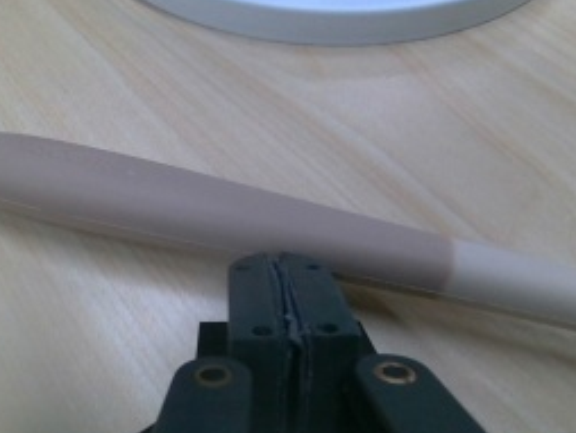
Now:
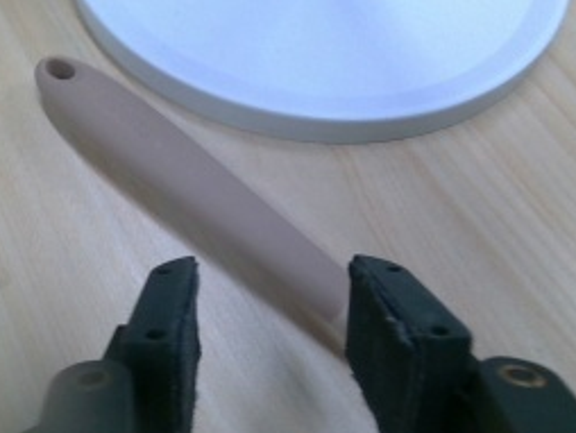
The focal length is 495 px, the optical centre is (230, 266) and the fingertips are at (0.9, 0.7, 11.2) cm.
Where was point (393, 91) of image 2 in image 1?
out of view
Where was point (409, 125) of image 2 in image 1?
[462, 13]
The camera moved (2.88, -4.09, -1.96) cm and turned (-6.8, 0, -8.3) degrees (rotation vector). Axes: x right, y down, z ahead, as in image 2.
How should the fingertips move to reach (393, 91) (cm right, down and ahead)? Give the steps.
Match in image 1: out of view, so can't triangulate
Depth by eye ≈ 16.9 cm
Right of the camera = (x - centre x) * depth / focal length = (393 - 230) * 16.9 / 495 = 5.6 cm
Down from the camera = (y - centre y) * depth / focal length = (91 - 266) * 16.9 / 495 = -6.0 cm
From the fingertips = (right, down, depth) - fingertips = (5.6, -6.0, 16.9) - (0.9, 0.7, 11.2) = (4.7, -6.7, 5.7) cm
Between the fingers? no
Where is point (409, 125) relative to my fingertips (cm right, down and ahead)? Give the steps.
Match in image 1: (462, 13)
Lens distortion: small
Corrected for the turn = (462, 13) rotated by (6.8, 0, 8.3) degrees = (519, -26)
Disparity in y = -26 - 125 = -151 px
Pixels from centre = -26 - 266 = -292 px
Depth = (focal length * move down - pixels from centre * move ahead) / disparity = (495 * (-4.09) - (-292) * (-1.96)) / (-151) = (-2024.55 - 572.32) / (-151) = -2596.87 / (-151) = 17.2 cm
Right of the camera = (x - centre x) * depth / focal length = (409 - 230) * 17.2 / 495 = 6.2 cm
Down from the camera = (y - centre y) * depth / focal length = (125 - 266) * 17.2 / 495 = -4.9 cm
From the fingertips = (right, down, depth) - fingertips = (6.2, -4.9, 17.2) - (0.9, 0.7, 11.2) = (5.3, -5.6, 6.0) cm
Between the fingers? no
